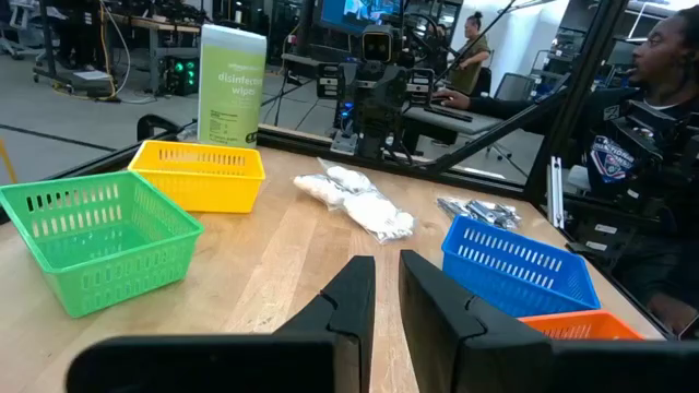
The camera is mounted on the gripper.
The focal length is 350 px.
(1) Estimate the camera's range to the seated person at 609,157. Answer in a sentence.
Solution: It's roughly 76.8 cm from the lens.
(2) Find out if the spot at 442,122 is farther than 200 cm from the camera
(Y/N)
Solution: N.
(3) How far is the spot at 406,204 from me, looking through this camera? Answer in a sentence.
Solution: That's 61.2 cm.
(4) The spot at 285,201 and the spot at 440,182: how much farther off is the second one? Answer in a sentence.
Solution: My estimate is 20.9 cm.
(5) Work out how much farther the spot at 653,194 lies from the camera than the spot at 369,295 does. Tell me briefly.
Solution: Roughly 65.4 cm.
